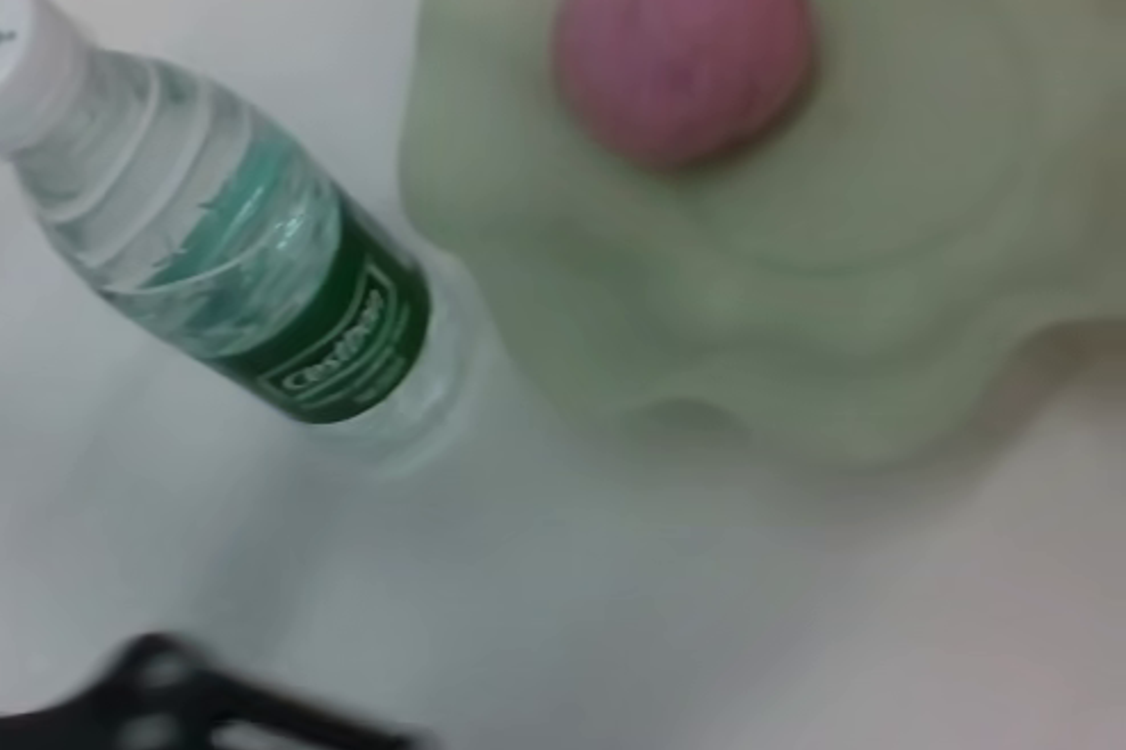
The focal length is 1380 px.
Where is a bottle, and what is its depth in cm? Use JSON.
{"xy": [217, 235], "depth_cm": 31.1}
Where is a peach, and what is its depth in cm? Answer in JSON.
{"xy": [682, 33], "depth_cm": 34.4}
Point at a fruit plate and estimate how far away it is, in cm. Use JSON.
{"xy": [876, 283], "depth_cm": 35.2}
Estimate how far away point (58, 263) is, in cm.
49.7
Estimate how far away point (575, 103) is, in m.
0.369
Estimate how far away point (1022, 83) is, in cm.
35.3
